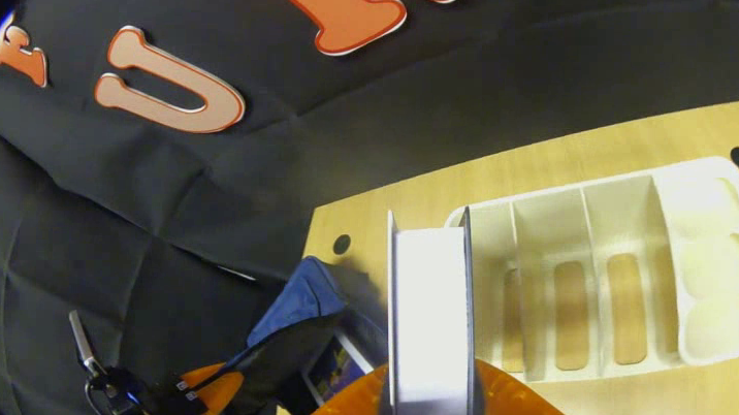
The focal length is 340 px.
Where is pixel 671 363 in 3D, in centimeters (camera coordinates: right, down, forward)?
(35.7, 21.3, 22.4)

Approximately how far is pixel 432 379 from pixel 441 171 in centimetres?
56.8

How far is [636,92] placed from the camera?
0.337m

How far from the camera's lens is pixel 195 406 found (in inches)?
10.67

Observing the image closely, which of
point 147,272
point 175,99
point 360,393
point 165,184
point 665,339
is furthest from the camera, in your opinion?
point 147,272

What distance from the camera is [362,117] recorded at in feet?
1.554

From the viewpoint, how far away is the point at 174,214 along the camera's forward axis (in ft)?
2.110

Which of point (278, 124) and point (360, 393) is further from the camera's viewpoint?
point (278, 124)

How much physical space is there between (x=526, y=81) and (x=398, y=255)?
36.3 centimetres

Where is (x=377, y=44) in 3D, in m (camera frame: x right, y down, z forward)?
(0.002, -0.207, 0.330)

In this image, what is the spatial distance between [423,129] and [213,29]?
351mm

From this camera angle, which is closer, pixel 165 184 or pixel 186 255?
pixel 165 184

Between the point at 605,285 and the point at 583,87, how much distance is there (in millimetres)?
309

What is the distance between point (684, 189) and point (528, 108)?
0.272 meters

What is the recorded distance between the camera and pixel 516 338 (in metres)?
0.379

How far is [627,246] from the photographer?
0.329 meters

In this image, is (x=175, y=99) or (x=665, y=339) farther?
(x=175, y=99)

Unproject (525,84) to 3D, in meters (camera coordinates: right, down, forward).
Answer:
(0.196, -0.187, 0.367)

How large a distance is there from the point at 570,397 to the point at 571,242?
0.779 feet

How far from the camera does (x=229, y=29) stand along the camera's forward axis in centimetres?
30.3

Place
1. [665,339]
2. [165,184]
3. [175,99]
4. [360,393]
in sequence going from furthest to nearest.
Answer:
[165,184] > [175,99] > [665,339] > [360,393]

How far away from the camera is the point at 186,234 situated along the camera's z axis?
708mm

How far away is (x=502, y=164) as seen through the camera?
1.819 ft
